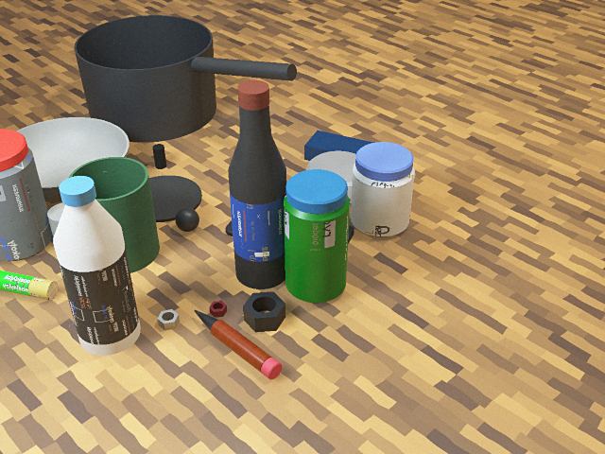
Is the pot at (158, 90) more than 20 in from where the picture was taken?
[A] Yes
[B] No
-> A
Not the pixel distance, the real one: how far is the nut at (167, 316) from the cap at (159, 156)?
[A] 5.1 in
[B] 7.7 in
[C] 11.7 in
[D] 3.4 in
-> C
Are the camera and the spot at (236, 184) separated by more than 49 in?
[A] No
[B] Yes
-> A
Could you tell me how far apart the bottle at (257, 193) and the pot at (158, 90) really are?
[A] 28.1 in
[B] 14.2 in
-> B
please estimate depth for the cap at (159, 156)
[A] 24.0 in
[B] 63.8 in
[C] 39.1 in
-> C
Of the nut at (167, 316) and the spot at (68, 248), which is a longer way from the camera?
[A] the nut at (167, 316)
[B] the spot at (68, 248)
-> A
distance camera the bottle at (257, 193)
[A] 99.6 in
[B] 53.6 in
[C] 28.8 in
-> C
What depth does the camera see the spot at (456, 77) at?
[A] 48.6 in
[B] 104.5 in
[C] 224.8 in
-> A
